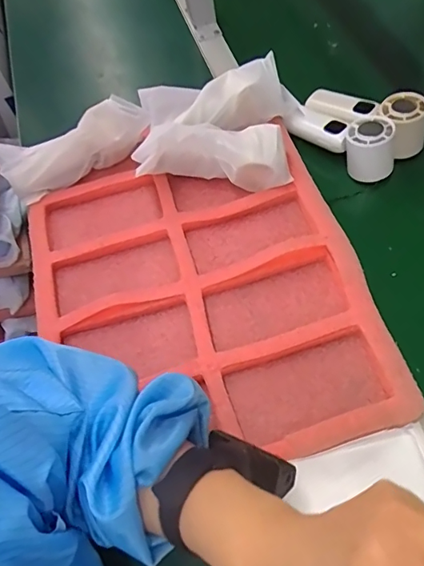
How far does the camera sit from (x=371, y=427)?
1.271 feet

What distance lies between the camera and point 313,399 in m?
0.42

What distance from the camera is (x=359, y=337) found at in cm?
44.0

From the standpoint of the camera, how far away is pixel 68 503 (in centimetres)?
31.1

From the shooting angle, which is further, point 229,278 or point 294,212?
point 294,212

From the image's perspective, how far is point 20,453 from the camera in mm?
245

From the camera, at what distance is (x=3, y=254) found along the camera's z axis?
2.165 ft

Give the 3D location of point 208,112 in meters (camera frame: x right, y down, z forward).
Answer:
(-0.004, -0.212, 0.583)

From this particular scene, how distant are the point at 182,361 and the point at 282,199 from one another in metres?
0.22

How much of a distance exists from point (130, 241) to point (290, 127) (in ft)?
0.83

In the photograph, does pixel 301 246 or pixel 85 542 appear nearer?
pixel 85 542

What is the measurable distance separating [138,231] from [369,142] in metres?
0.28

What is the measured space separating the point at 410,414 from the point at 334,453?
74mm

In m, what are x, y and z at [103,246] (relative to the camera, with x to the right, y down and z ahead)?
(-0.124, -0.041, 0.535)

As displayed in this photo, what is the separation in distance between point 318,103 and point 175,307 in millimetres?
333

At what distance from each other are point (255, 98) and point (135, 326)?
0.32 m

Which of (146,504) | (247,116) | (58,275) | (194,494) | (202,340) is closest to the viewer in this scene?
(194,494)

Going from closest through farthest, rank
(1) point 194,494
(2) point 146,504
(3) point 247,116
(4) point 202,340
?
(1) point 194,494
(2) point 146,504
(4) point 202,340
(3) point 247,116

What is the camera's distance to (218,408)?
0.41 m

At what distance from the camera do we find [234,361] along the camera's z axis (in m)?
0.44

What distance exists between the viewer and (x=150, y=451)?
30.4 centimetres

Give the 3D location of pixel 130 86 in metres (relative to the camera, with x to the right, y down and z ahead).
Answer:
(-0.132, -0.318, 0.761)

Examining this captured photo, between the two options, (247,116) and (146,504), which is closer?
(146,504)
